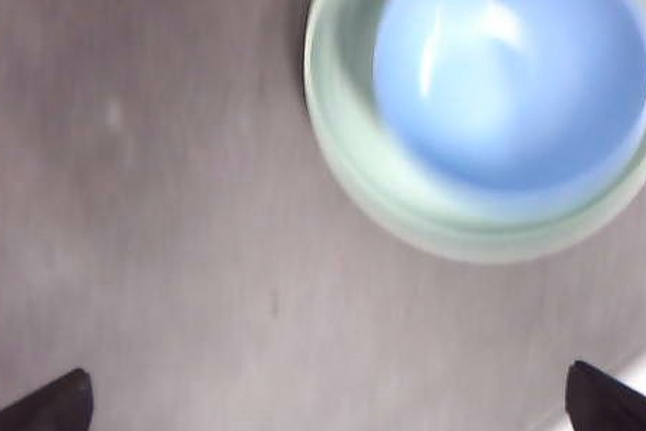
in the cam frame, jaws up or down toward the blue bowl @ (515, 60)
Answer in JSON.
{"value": "up"}
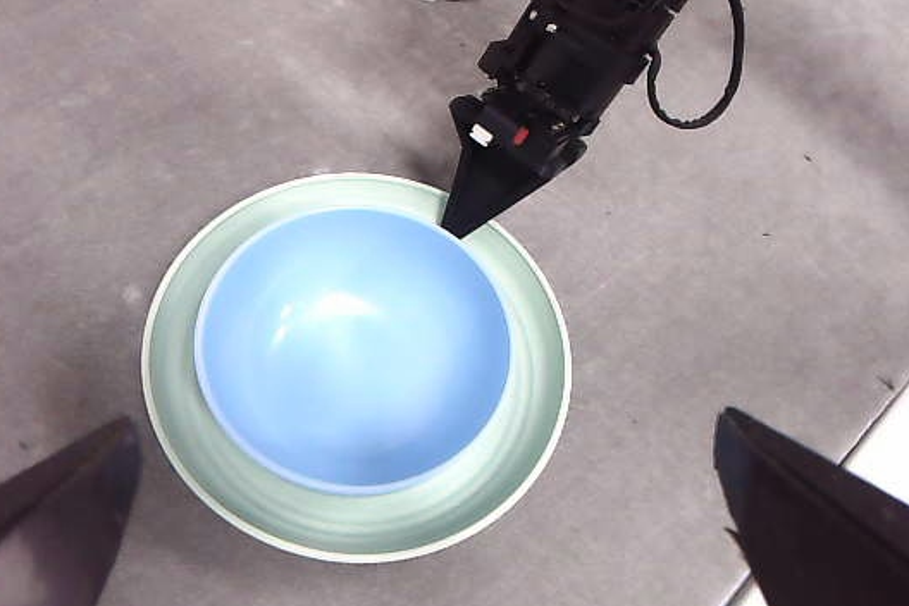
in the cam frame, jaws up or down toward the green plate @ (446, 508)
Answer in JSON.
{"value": "down"}
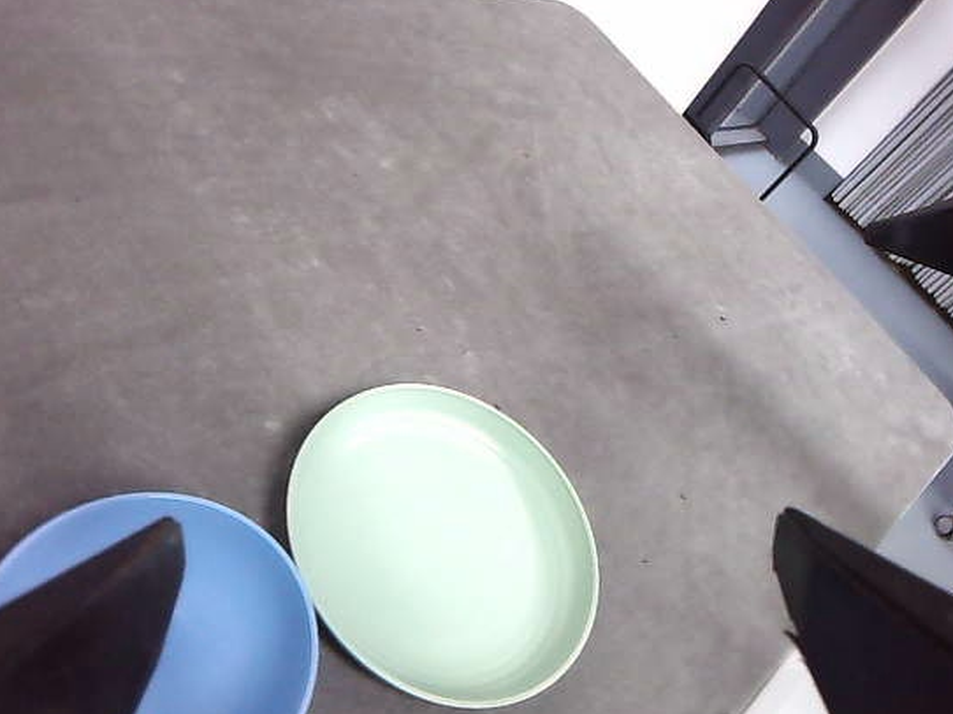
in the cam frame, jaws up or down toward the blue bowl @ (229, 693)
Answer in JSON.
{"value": "down"}
